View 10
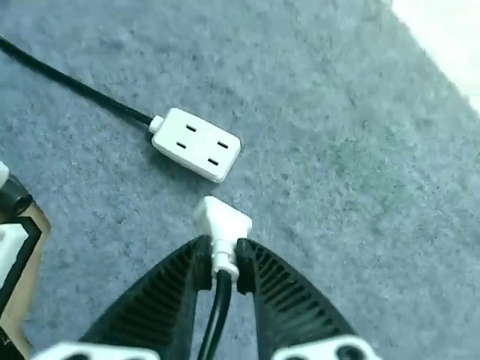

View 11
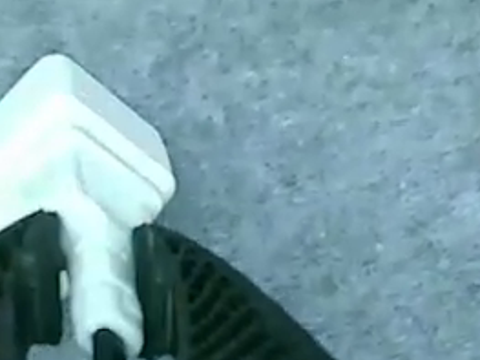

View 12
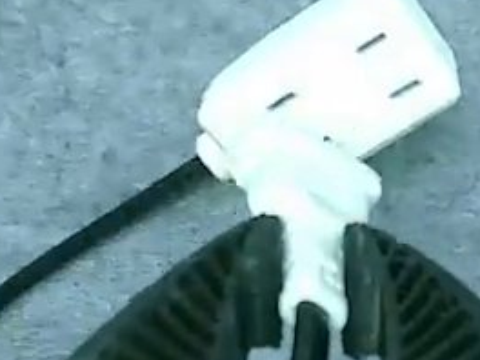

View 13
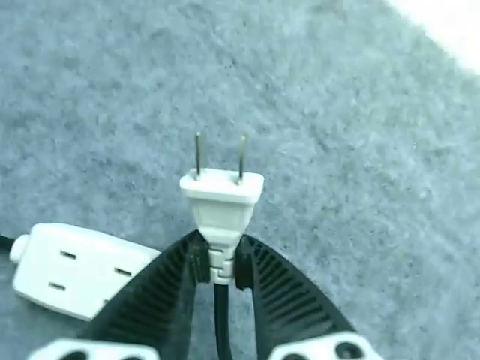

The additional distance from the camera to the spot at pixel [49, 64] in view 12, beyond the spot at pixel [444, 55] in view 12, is 0.03 m.
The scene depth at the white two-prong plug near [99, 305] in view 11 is 0.12 m.
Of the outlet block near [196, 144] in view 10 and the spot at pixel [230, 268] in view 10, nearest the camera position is the spot at pixel [230, 268] in view 10.
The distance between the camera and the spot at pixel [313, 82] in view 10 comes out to 0.24 m.
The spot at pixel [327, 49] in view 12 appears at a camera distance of 0.16 m.
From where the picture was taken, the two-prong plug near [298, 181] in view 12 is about 0.14 m away.
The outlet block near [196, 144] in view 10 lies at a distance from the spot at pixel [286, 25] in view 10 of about 0.11 m.
